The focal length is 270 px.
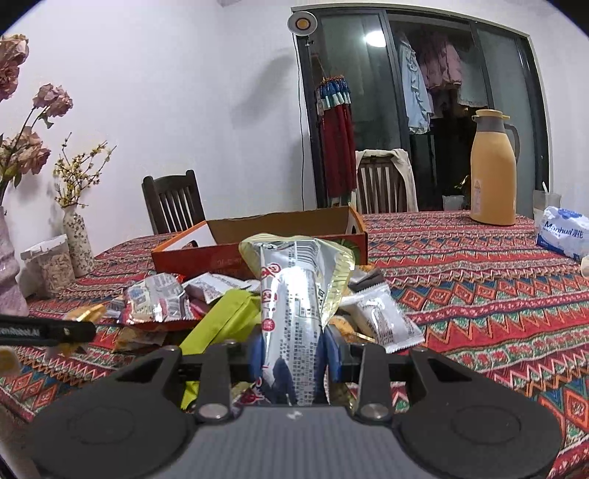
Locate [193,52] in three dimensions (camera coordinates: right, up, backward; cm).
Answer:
(-63.7, 132.7, -123.2)

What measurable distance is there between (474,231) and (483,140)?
10.05 inches

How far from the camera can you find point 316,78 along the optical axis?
174.3 cm

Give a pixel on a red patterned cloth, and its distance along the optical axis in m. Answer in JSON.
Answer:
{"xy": [479, 280], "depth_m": 0.329}

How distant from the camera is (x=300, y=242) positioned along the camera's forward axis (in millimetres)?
156

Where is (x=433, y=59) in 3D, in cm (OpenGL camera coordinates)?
(149.6, 224.7, -206.0)

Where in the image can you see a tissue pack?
[563,232]

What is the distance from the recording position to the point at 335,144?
154.1cm

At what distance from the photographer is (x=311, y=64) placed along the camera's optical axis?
5.567 feet

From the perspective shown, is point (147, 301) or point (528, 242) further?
point (528, 242)

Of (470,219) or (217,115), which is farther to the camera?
(217,115)

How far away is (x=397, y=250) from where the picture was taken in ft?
1.583

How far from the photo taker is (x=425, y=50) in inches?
79.63

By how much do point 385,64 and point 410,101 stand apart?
0.475 metres

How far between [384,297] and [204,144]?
1.592m

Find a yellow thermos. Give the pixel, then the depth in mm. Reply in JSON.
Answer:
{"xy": [493, 173], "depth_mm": 535}

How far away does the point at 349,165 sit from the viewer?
1.566 metres

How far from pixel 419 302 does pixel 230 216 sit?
5.709 feet

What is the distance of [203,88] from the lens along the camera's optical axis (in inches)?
55.75

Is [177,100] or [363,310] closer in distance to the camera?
[363,310]
